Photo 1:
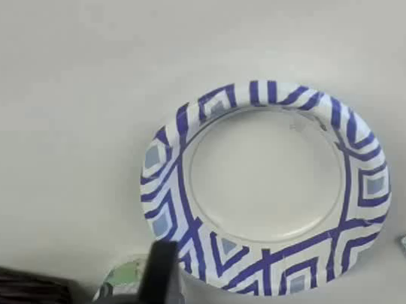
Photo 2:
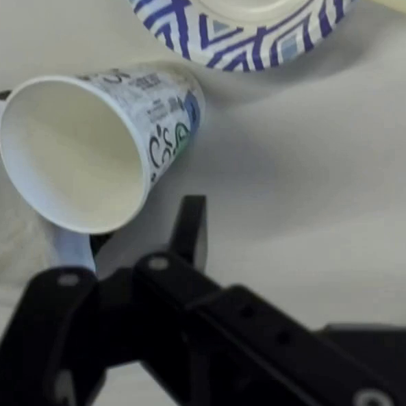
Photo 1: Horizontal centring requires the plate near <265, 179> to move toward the left.
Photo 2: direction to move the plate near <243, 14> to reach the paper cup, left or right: left
